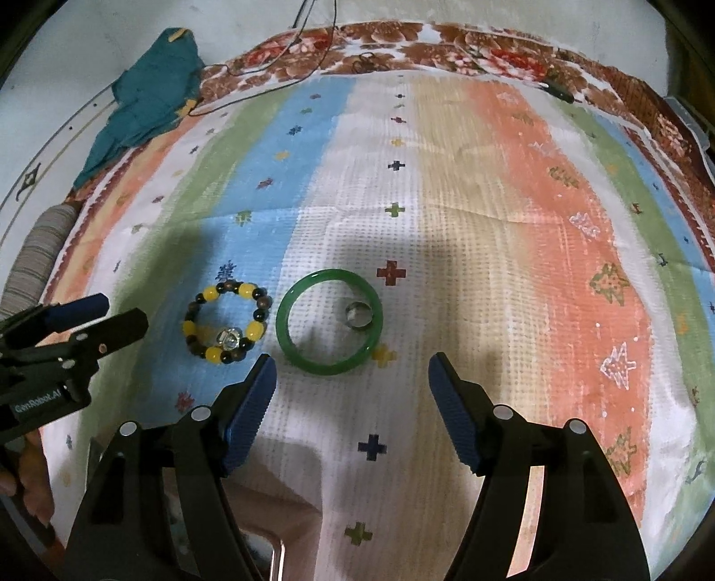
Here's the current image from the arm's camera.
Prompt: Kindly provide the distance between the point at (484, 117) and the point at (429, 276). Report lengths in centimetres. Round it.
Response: 28 centimetres

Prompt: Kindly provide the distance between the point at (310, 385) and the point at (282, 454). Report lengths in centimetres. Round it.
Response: 5 centimetres

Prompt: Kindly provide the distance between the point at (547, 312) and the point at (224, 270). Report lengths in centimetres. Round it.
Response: 26 centimetres

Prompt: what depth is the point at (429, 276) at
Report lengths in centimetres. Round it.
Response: 19 centimetres

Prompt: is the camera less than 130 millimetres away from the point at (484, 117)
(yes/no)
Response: No

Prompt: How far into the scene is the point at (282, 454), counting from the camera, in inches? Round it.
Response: 6 inches

